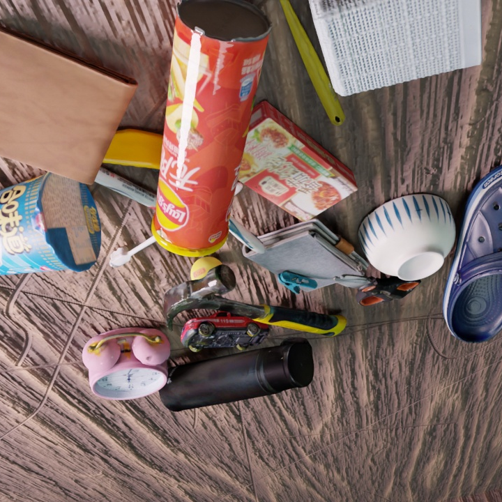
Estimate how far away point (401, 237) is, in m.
0.73
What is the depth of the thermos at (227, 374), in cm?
91.4
